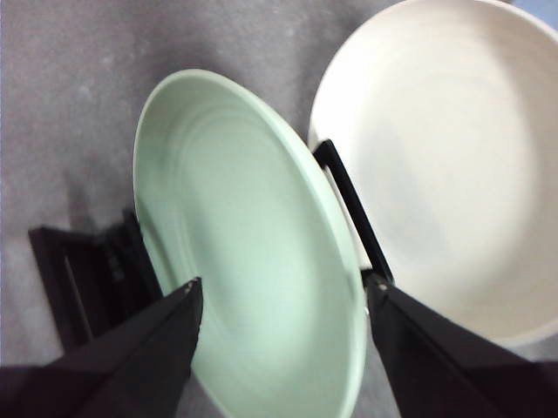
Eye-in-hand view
1. Between the spot at pixel <141, 181> and the spot at pixel <41, 133>, which is at greater depth? Reply in plain English.
Between the spot at pixel <141, 181> and the spot at pixel <41, 133>, the object deeper in the scene is the spot at pixel <41, 133>.
2. Looking at this photo, what's the depth of the spot at pixel <67, 76>? Reply in plain English.
The spot at pixel <67, 76> lies at roughly 13.3 inches from the camera.
3. What's the camera's distance to the spot at pixel <221, 234>? Reply in plain English.
The spot at pixel <221, 234> lies at roughly 9.6 inches from the camera.
